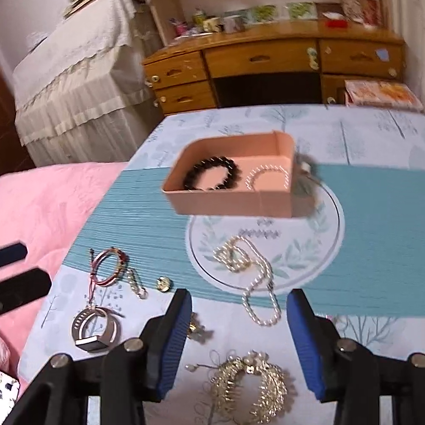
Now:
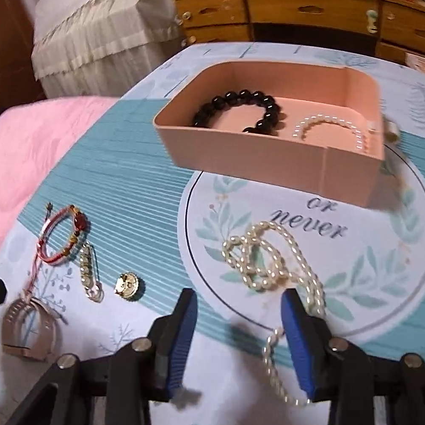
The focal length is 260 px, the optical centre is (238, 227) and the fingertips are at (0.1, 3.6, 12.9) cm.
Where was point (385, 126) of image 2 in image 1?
[299, 167]
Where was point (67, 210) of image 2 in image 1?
[109, 251]
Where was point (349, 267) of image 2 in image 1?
[283, 251]
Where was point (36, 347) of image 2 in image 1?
[103, 337]
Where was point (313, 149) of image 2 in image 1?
[253, 194]
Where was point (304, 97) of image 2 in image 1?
[252, 154]
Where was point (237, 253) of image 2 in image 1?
[222, 255]
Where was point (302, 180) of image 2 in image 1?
[252, 210]
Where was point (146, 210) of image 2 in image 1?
[164, 242]
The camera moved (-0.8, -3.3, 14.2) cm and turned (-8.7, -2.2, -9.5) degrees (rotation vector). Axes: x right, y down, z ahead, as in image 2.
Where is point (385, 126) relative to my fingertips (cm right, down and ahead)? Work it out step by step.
Same point in image 1: (299, 167)
Lens distortion: too large to triangulate
Depth by eye ≈ 17.4 cm
Right of the camera ≈ 11.9 cm
Down from the camera ≈ -8.2 cm
Offset = (right, down, depth) - fingertips = (11.9, -8.2, 17.4) - (0.1, 3.6, 12.9) = (11.8, -11.8, 4.5) cm
Between the fingers? no
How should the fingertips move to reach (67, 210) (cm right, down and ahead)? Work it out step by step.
Same point in image 1: (109, 251)
Lens distortion: too large to triangulate
Depth by eye ≈ 21.6 cm
Right of the camera ≈ -17.0 cm
Down from the camera ≈ -1.7 cm
Offset = (right, down, depth) - fingertips = (-17.0, -1.7, 21.6) - (0.1, 3.6, 12.9) = (-17.1, -5.3, 8.7) cm
Between the fingers? no
